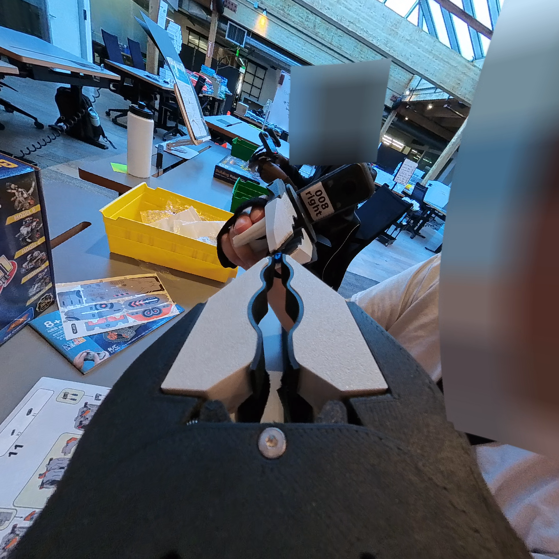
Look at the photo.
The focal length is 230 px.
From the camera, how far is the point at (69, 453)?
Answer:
It's roughly 262 millimeters from the lens.
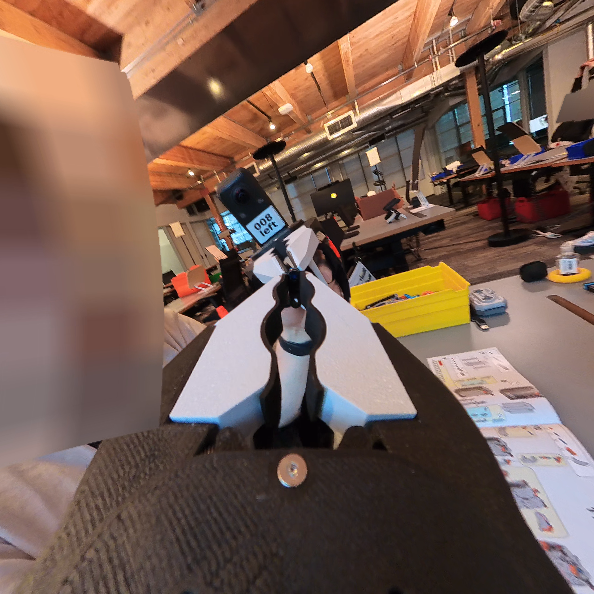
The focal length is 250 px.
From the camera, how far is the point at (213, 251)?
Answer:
It's roughly 3881 millimeters from the lens.
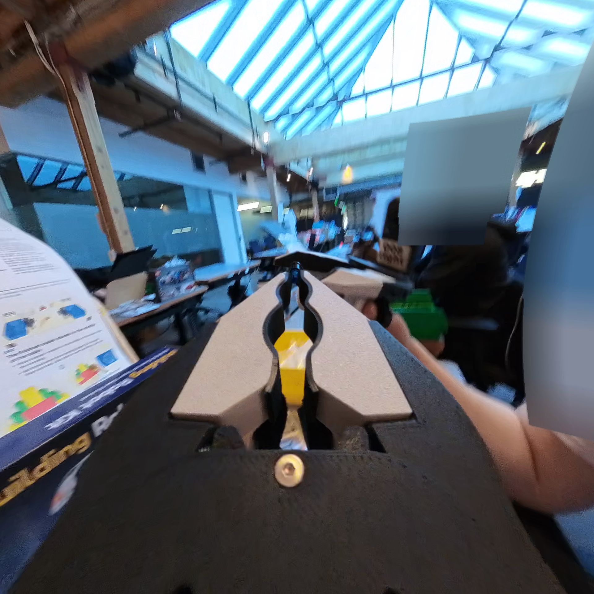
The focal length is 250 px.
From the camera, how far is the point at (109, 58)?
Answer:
It's roughly 2360 millimeters from the lens.
